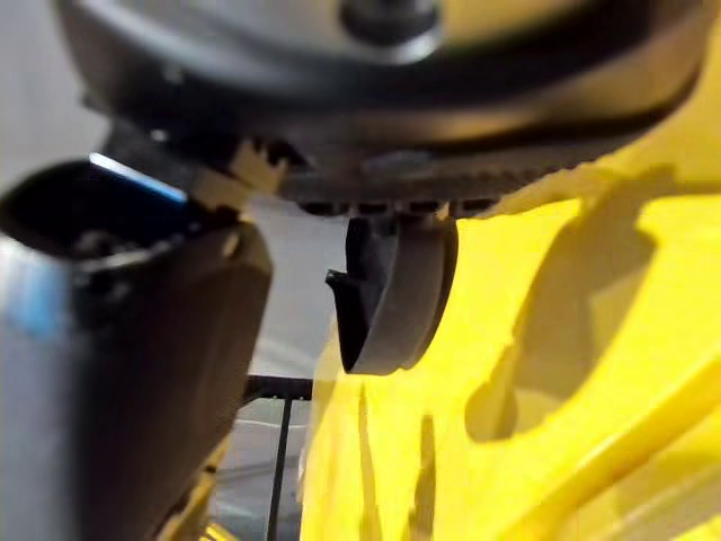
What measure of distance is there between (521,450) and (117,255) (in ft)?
0.431

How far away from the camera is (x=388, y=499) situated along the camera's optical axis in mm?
216

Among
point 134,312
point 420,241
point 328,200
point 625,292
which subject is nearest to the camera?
point 134,312

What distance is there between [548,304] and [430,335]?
0.083m

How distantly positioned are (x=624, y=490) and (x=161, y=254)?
11.8cm

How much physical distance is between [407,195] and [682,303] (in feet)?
0.237

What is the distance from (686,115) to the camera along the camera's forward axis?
0.088m

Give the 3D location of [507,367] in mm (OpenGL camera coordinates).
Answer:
(54, -36, -135)

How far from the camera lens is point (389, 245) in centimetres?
23.5

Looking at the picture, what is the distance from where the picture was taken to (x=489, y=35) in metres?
0.042

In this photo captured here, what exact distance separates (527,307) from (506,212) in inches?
1.83

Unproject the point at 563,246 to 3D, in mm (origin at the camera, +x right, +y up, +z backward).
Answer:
(67, 11, -119)

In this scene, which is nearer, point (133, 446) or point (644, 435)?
point (133, 446)

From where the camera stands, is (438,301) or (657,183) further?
(438,301)

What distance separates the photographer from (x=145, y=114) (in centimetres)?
4.8

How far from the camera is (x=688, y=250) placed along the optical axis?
0.083 meters

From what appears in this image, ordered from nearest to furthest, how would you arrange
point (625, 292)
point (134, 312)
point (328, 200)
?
point (134, 312) < point (328, 200) < point (625, 292)

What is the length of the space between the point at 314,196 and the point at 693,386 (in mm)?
95

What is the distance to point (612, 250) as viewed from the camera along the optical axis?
0.101 m

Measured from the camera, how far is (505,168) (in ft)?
0.199

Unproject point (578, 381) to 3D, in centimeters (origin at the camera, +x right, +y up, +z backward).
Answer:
(6.3, -3.1, -10.4)

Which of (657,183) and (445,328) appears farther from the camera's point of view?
(445,328)

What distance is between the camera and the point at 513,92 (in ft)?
0.152
